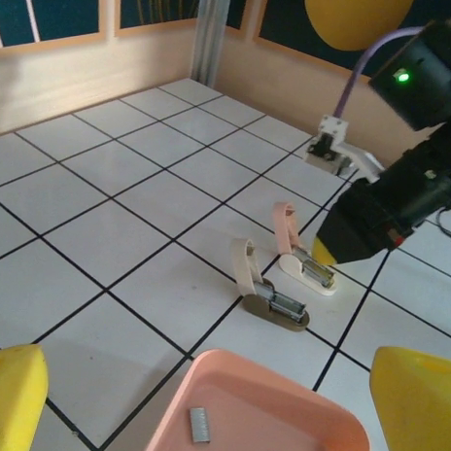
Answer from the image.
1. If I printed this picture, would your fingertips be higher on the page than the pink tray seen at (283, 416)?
yes
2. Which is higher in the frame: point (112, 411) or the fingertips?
the fingertips
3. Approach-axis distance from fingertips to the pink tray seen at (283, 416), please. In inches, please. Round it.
5
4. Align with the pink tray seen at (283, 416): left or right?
right
